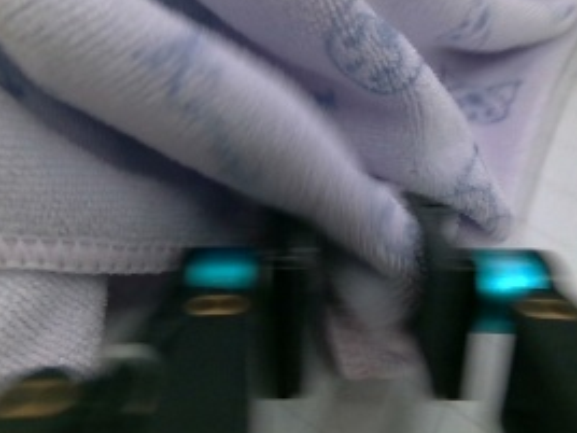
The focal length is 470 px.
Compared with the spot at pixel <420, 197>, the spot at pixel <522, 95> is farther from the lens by 6 cm.
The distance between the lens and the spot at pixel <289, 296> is 8 cm.
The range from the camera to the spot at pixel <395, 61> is 8 cm.
